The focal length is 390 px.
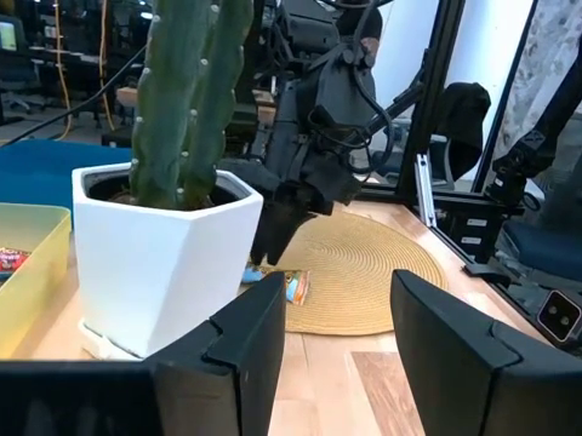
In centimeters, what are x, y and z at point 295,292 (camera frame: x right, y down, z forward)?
(0.5, 8.7, 45.7)

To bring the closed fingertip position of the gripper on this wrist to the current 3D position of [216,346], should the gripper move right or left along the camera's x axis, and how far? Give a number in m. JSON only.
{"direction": "left", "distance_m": 0.027}

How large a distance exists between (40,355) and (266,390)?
32.9 cm

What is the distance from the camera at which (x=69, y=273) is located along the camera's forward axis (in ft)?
1.459

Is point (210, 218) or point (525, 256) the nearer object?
point (210, 218)

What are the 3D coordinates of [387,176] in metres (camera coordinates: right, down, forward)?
(0.219, -0.095, 0.884)

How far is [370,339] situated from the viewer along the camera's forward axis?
398mm

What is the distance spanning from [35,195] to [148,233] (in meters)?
0.350

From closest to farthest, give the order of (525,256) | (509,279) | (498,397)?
(498,397) < (509,279) < (525,256)

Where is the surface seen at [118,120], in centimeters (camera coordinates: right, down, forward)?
(-155.8, -88.1, 359.7)

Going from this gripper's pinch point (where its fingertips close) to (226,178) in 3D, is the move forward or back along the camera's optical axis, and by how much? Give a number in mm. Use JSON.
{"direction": "forward", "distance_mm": 206}

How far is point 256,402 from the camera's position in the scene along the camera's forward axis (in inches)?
2.83

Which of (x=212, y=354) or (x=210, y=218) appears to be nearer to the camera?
(x=212, y=354)

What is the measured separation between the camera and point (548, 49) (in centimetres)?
256.9

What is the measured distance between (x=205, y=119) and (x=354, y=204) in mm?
567

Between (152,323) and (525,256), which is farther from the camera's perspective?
(525,256)

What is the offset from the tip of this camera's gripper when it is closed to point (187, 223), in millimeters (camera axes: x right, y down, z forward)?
(-81, -16, 147)

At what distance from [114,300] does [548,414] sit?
302 mm

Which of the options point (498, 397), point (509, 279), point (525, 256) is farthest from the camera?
point (525, 256)

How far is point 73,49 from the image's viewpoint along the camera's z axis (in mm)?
3641

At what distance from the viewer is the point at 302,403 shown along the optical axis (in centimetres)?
31.5

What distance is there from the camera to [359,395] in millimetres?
329

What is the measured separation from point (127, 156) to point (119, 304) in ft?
1.357

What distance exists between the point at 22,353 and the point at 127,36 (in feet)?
12.848

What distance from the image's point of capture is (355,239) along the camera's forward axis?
628 mm

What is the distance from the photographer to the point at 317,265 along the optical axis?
1.737 feet

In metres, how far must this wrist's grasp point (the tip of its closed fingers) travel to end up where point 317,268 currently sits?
0.416
